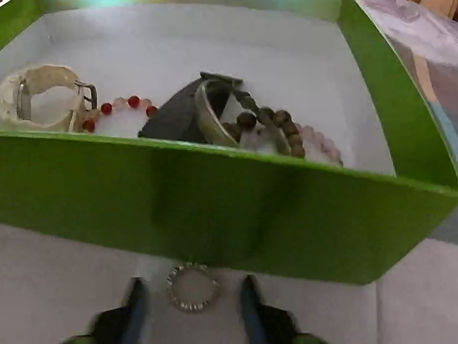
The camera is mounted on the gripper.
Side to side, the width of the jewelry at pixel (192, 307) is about 2 centimetres.
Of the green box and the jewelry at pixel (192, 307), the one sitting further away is the jewelry.
